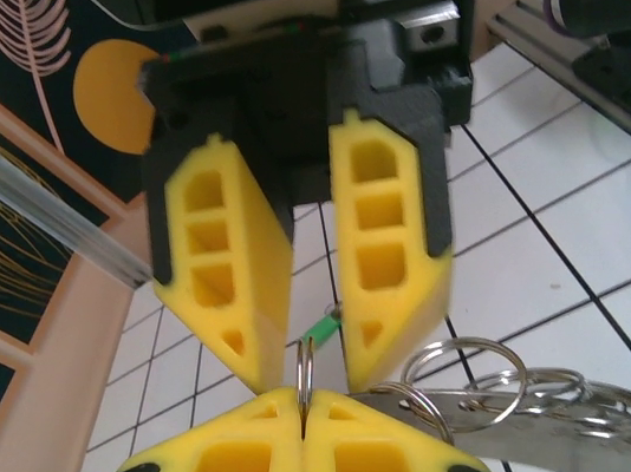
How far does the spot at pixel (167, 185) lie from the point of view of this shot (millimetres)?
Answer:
120 mm or so.
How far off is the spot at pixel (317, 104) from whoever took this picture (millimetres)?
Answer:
That's 137 mm.
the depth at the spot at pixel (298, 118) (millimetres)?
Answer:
About 142 mm from the camera.
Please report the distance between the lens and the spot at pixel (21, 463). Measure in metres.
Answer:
Its depth is about 0.557 m.
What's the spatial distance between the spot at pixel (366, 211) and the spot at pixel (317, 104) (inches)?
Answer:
It's about 1.7 in.
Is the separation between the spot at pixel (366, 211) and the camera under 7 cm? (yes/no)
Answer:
no
